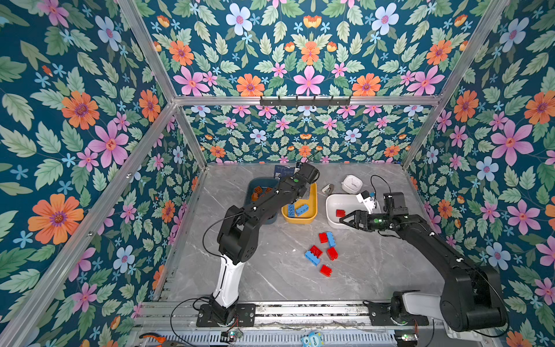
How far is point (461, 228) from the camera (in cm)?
86.9
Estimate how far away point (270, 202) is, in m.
0.591
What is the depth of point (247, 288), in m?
0.814
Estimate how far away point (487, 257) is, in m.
0.754
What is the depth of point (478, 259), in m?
0.787
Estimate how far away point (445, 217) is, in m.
0.949
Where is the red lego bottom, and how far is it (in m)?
(325, 270), 0.853 m
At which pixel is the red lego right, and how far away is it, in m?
(331, 252), 0.881 m
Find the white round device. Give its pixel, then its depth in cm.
(351, 184), 108.8 cm
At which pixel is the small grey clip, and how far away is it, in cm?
(328, 189), 108.7 cm
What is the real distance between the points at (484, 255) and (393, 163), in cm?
62.7
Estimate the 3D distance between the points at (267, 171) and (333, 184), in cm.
37.2
